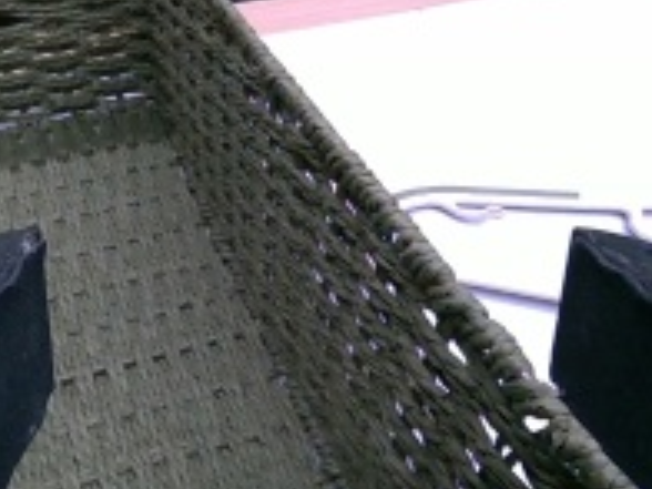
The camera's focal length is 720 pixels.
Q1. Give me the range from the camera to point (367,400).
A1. 21.3 centimeters

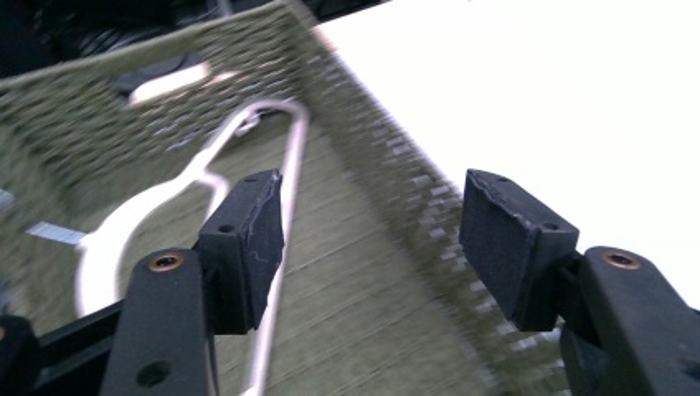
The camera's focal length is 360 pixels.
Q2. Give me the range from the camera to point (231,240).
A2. 7.4 centimeters

